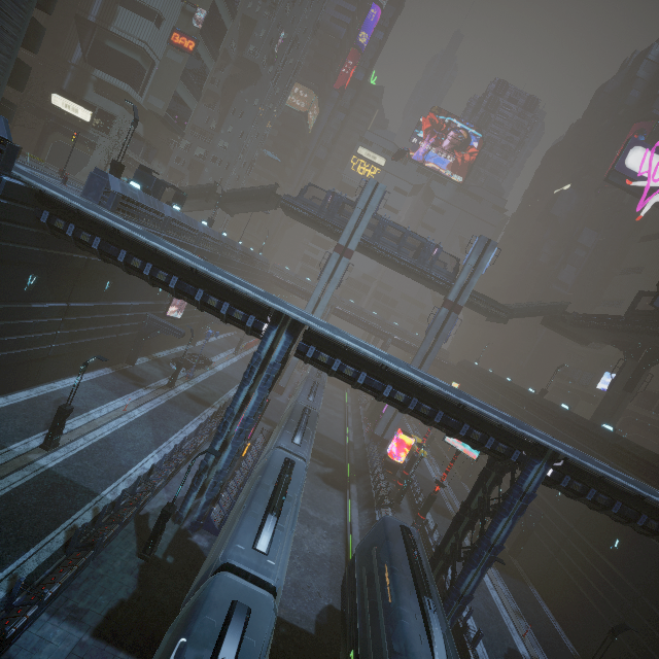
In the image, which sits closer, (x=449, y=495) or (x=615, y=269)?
(x=449, y=495)

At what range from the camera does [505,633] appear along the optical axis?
2028cm

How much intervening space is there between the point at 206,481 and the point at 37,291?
1393cm

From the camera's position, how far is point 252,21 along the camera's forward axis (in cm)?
5494

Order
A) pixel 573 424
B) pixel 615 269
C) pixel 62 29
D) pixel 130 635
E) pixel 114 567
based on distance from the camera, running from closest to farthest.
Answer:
pixel 130 635
pixel 114 567
pixel 573 424
pixel 62 29
pixel 615 269

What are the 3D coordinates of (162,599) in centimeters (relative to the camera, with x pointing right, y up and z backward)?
(-662, -1069, -1303)

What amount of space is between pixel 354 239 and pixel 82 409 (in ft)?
96.2

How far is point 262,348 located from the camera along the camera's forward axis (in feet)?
50.8

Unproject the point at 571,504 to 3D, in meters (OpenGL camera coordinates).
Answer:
(20.17, -14.52, -27.41)

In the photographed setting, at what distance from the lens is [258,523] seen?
1473 centimetres

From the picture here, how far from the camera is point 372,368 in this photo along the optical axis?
49.6 feet

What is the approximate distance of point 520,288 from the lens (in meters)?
78.2

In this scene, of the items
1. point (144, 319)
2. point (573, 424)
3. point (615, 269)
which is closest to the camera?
point (144, 319)

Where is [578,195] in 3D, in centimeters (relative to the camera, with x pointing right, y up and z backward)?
(5750, 3107, -7619)

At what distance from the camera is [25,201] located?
14.8 m

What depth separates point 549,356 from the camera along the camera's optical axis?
213 ft

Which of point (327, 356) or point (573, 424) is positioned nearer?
point (327, 356)

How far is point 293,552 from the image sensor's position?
65.1 ft

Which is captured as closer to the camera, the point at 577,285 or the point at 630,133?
the point at 577,285

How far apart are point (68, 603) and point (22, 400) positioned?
13.1 meters

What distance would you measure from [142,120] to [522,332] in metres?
79.0

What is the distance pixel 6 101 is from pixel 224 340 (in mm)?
33012

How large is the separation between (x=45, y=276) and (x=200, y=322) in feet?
75.8
